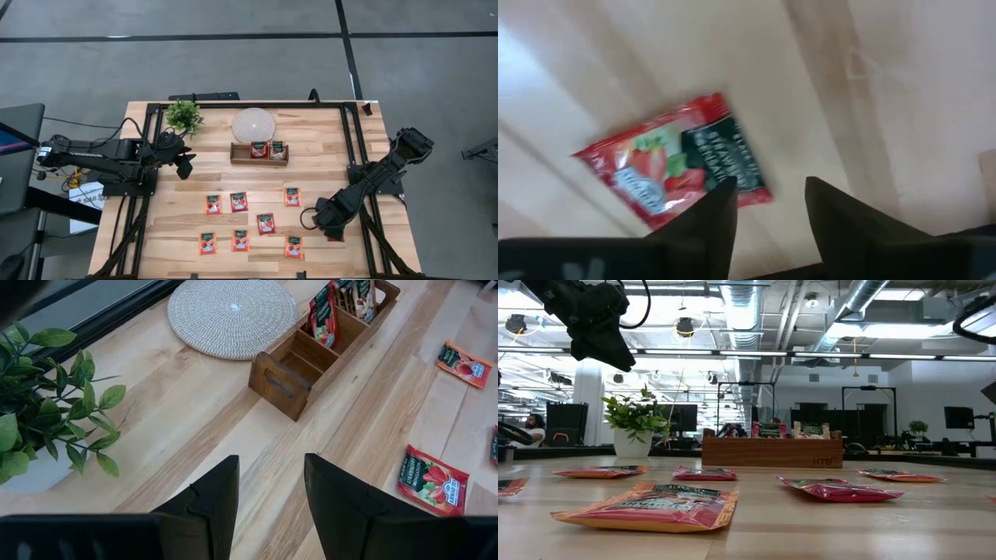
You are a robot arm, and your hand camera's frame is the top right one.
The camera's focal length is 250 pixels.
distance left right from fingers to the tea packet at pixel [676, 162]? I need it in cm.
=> About 4.4 cm left, I think.
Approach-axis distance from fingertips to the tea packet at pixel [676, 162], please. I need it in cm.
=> About 1.3 cm.
